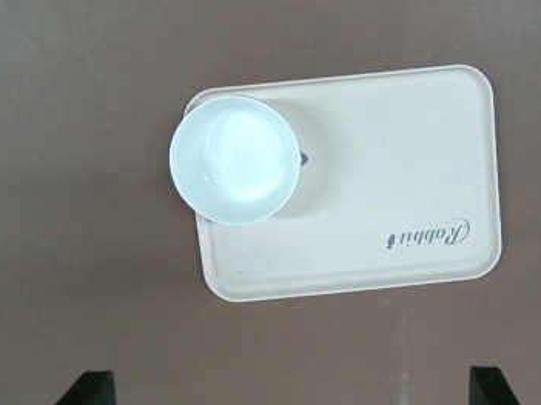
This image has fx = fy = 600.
<question>Locate a bowl and estimate the distance from the camera (cm).</question>
<answer>(236,160), 59.2 cm</answer>
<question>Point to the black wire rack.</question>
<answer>I can't see the black wire rack here.</answer>
<question>I want to know how far the tray at (420,165) is from the camera. Use cm.</question>
<answer>59.3 cm</answer>
